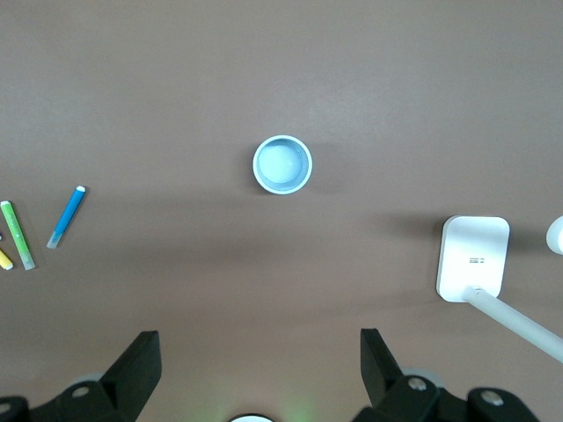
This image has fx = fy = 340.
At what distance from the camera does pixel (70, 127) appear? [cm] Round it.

About 60 cm.

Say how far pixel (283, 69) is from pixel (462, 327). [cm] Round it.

Roughly 60 cm in a straight line.

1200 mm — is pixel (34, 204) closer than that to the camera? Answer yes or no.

yes

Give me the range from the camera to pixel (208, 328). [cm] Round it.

Approximately 67 cm.

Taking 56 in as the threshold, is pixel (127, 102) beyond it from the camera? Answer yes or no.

no

